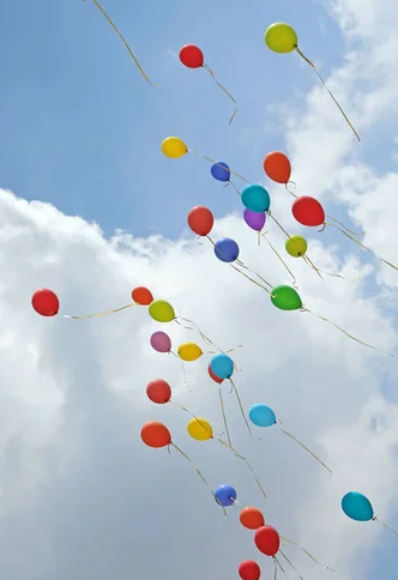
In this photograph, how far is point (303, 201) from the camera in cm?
836

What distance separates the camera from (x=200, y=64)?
29.1 ft

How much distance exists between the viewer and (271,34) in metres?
8.13

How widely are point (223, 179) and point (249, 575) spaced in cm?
512

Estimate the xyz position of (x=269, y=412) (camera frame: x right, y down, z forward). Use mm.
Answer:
(903, 1583, 9346)

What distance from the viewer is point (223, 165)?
30.3ft

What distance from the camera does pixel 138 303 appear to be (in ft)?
32.5

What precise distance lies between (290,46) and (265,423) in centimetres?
461

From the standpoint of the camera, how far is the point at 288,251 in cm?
900

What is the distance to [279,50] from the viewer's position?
26.9ft

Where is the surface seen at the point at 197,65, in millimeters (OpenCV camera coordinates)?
(-22, -2718, 8834)

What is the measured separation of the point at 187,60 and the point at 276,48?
1185 mm

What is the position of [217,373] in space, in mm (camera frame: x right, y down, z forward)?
(236, 1059, 9237)

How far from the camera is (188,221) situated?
892cm

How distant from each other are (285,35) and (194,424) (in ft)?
16.1

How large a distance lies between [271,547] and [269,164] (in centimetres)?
472

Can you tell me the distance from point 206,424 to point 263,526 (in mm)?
1481
